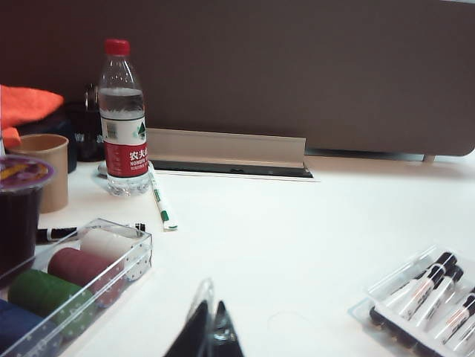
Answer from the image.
Q: Estimate the left/right move needed to align the gripper with the purple-lidded cup near column 18, row 216. [cm]
A: left 19.5
Q: Nearer to the end effector: the green-and-white pen near column 161, row 201 or the box near column 386, row 282?
A: box
Q: Advance the TCP 30 cm along its approach direction: would it remain short of the paper cup near column 44, row 167?
A: No.
Q: Moving forward 45 cm along where it's aimed, does the hand stay short of the purple-lidded cup near column 18, row 216?
A: No.
Q: how far left or right do the fingers have to go to be in line with the paper cup near column 44, row 167
[cm]
A: left 18.7
